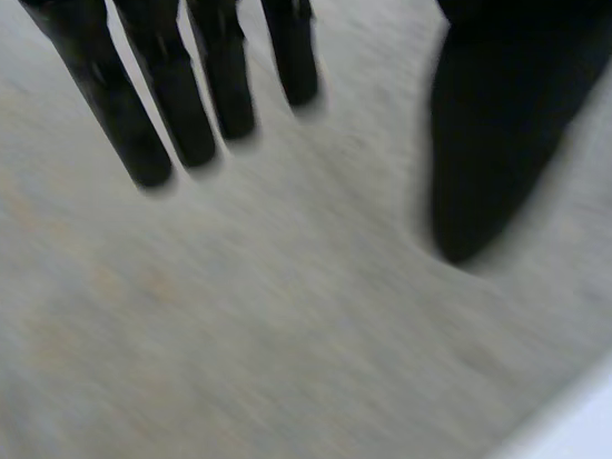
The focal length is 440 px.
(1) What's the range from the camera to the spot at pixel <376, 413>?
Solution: Approximately 52.8 cm
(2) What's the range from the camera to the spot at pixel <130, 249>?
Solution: Approximately 54.3 cm
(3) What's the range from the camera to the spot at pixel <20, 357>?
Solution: Approximately 50.4 cm
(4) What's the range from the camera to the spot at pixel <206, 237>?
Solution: Approximately 55.6 cm
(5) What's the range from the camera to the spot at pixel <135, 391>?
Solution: Approximately 50.8 cm
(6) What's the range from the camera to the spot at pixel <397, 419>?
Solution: Approximately 52.9 cm
